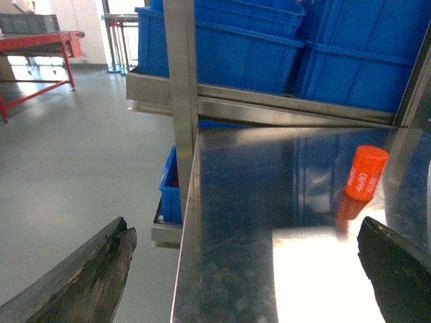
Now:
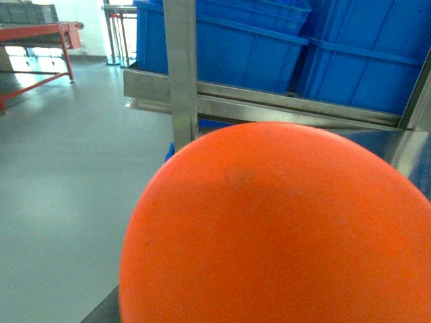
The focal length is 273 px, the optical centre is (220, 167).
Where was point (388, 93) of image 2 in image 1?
[383, 92]
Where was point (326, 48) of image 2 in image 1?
[321, 49]
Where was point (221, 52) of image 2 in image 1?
[219, 55]
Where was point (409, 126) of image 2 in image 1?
[403, 124]
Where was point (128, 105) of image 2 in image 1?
[130, 108]
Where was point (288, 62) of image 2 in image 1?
[285, 64]
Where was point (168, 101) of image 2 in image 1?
[169, 104]
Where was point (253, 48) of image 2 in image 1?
[250, 51]
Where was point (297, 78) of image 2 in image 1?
[294, 80]
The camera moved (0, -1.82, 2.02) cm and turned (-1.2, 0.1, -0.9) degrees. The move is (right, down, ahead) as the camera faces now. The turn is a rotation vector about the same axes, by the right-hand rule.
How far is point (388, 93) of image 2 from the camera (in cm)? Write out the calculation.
In image 1: (383, 92)
Lens distortion: small
With the camera's turn undone = (383, 92) rotated by (1.2, -0.1, 0.9) degrees = (385, 88)
Parallax in y = 88 - 93 = -5 px, too small to triangulate
Depth ~ 75.7 cm
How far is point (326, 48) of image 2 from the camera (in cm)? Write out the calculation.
In image 1: (321, 49)
Lens distortion: small
With the camera's turn undone = (321, 49) rotated by (1.2, -0.1, 0.9) degrees = (323, 44)
Parallax in y = 44 - 48 = -4 px, too small to triangulate
Depth ~ 68.9 cm
